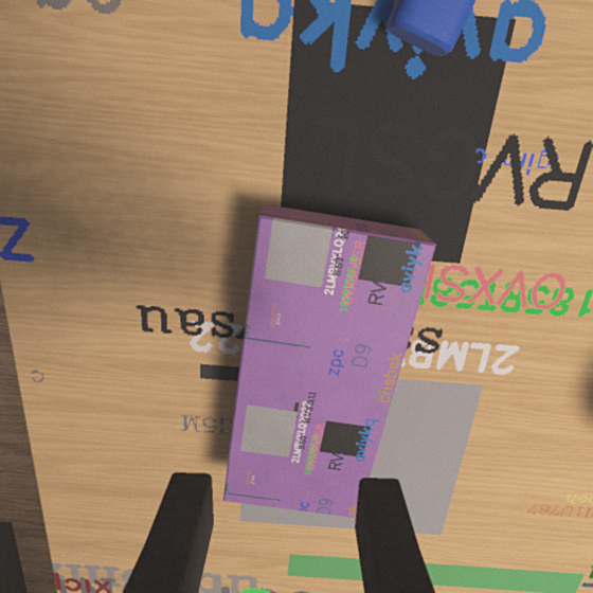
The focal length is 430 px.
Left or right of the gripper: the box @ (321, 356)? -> Easy: right.
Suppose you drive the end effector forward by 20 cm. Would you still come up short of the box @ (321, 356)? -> Nope
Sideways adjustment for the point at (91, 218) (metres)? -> 0.084 m to the left.
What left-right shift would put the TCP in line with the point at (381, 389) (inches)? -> Probably 1.5 in to the right.
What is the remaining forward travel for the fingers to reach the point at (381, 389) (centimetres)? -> Roughly 8.0 cm.
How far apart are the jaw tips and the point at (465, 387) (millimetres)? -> 139 mm, roughly.
